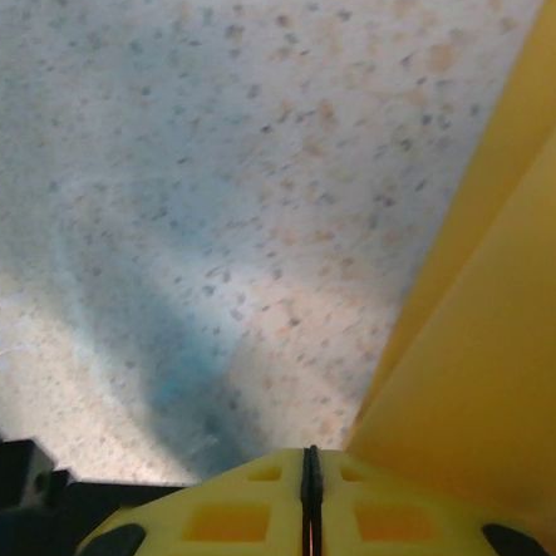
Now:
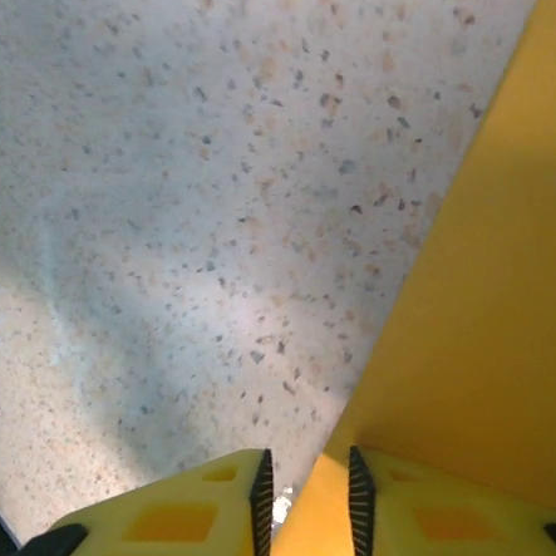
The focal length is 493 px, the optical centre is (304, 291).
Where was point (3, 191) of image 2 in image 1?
[8, 188]
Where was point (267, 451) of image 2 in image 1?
on the gripper
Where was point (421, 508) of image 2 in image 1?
on the gripper
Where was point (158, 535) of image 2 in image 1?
on the gripper
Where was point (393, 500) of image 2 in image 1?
on the gripper
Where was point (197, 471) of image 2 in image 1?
on the gripper
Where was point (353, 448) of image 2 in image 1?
on the gripper
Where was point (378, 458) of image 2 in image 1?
on the gripper
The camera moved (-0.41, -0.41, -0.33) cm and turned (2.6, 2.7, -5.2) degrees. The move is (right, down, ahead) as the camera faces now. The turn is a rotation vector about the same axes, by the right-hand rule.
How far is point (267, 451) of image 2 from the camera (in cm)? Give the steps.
Same point in image 1: it moves with the camera, so can't triangulate
Estimated depth ≈ 9.1 cm
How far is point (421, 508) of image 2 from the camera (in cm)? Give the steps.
Same point in image 1: it moves with the camera, so can't triangulate
Estimated depth ≈ 6.9 cm
